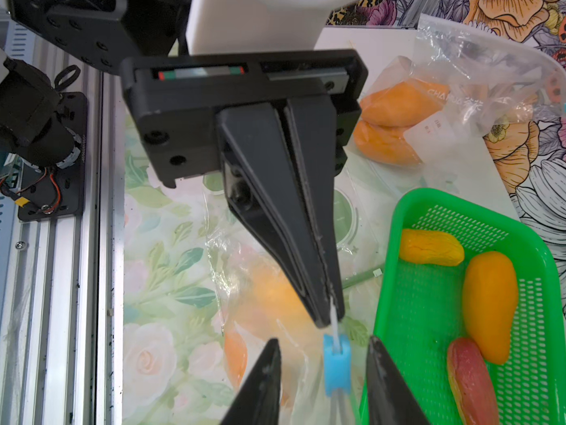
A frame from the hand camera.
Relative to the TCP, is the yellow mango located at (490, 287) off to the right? Yes
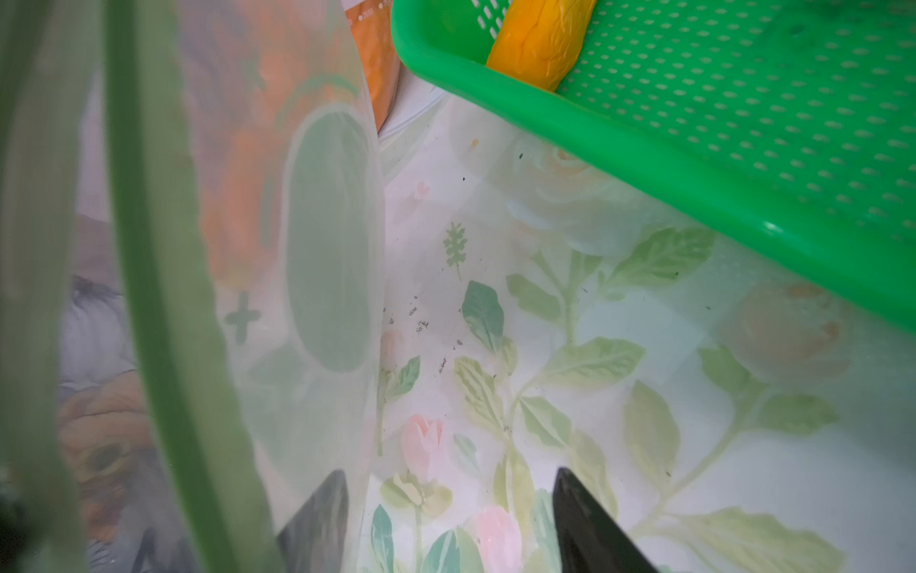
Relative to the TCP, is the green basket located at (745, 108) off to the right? Yes
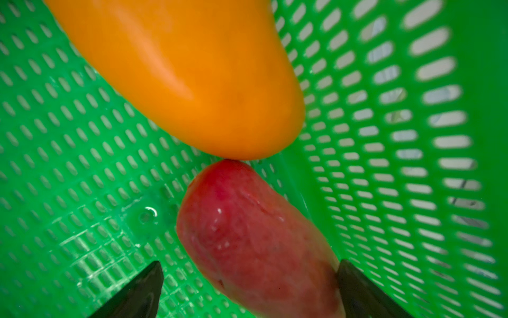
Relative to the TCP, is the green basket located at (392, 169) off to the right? Yes
